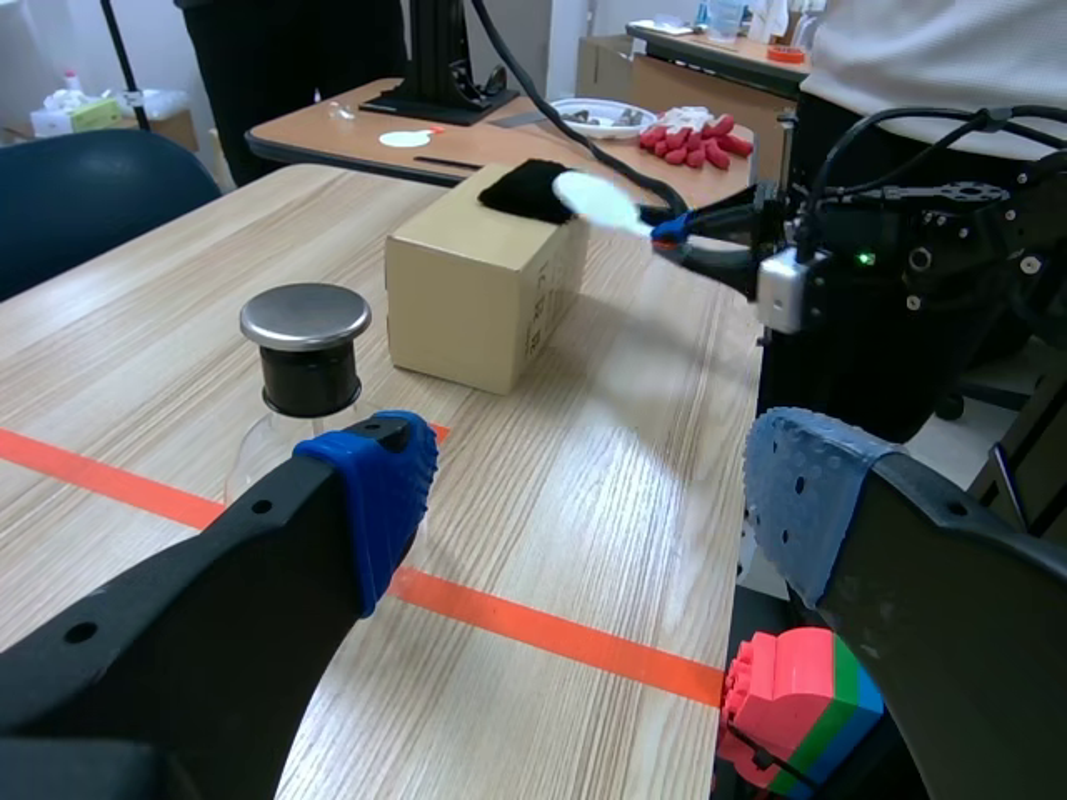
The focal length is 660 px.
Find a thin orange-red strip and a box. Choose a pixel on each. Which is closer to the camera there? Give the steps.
Thin orange-red strip: at (579, 642), depth ≈ 32.4 cm
Box: at (484, 282), depth ≈ 42.7 cm
Compare the depths: 32.4 < 42.7
Closer: thin orange-red strip
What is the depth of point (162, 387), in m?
0.459
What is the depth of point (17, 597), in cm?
32.2
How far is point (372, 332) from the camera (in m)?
0.532
